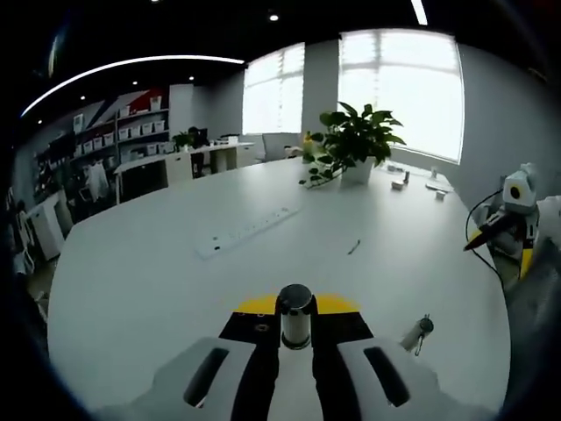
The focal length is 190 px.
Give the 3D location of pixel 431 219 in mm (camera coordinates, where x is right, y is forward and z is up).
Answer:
(445, 470, -19)

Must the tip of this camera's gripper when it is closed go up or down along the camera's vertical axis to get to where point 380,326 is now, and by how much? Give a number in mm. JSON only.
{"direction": "down", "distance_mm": 87}

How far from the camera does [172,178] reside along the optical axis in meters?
2.197

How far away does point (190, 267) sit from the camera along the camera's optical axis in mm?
280

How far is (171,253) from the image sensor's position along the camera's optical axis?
307 mm

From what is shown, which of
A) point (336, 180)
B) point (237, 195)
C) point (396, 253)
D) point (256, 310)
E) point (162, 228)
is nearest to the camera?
point (256, 310)

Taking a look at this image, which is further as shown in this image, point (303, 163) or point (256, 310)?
point (303, 163)

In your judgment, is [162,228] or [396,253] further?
[162,228]

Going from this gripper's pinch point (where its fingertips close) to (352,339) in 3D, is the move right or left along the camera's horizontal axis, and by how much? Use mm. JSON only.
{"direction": "right", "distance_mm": 21}

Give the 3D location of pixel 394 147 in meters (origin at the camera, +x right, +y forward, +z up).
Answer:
(1.277, 1.976, 0.829)

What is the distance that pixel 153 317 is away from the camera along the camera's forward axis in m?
0.173

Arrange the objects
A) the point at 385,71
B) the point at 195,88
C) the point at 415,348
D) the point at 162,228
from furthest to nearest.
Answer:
the point at 195,88 → the point at 385,71 → the point at 162,228 → the point at 415,348

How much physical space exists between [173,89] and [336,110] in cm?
441.7

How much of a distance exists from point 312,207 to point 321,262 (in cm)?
23.8

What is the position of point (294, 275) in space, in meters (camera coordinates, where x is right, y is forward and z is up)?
(0.004, 0.283, -0.099)

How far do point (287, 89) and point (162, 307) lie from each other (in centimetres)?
351.2

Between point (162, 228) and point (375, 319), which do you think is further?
point (162, 228)

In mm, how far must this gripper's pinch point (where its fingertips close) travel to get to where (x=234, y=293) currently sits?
164

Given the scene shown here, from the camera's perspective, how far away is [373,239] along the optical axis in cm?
37.7

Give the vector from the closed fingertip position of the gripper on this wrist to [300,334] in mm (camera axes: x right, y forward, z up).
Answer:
(2, 1, -31)

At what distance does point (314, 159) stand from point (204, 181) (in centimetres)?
50.5

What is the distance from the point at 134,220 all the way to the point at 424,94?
275.2 centimetres

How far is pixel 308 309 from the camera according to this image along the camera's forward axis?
0.101 meters

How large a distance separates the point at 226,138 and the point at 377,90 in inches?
112.57

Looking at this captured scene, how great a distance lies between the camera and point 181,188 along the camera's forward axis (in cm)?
69.6

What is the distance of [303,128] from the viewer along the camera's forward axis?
2.744 meters

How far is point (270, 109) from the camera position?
10.412ft
